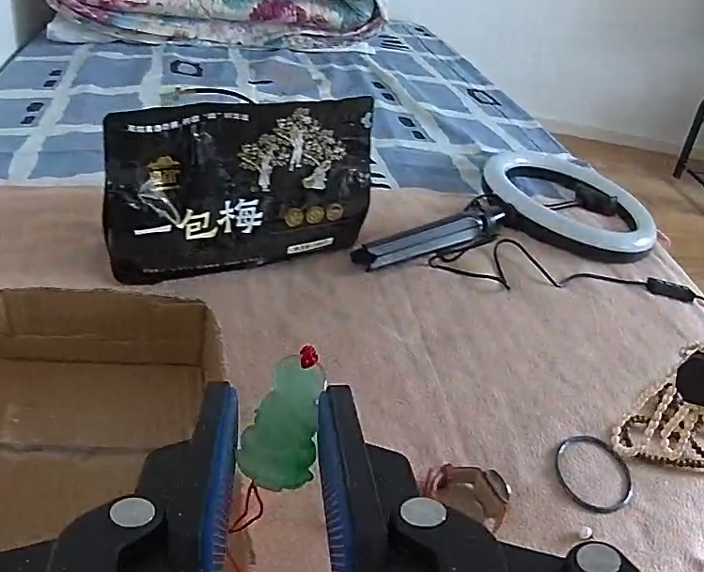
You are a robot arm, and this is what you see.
Question: I want to know how far the surface at 264,434 is from the camera. Use centimeters.
Answer: 11.4

Question: From where this photo was taken, how far away is the cardboard box seen at 84,414 (centimeters)?
Answer: 34.5

Question: Measure the surface at 142,356 to the cardboard box seen at 84,414, straight line. Use centimeters.
Answer: 6.2

Question: Depth of the surface at 142,356 from the viewer (centimeters)?
Answer: 38.8

Question: Depth of the surface at 249,399 from the viewer (centimeters)?
Answer: 39.7

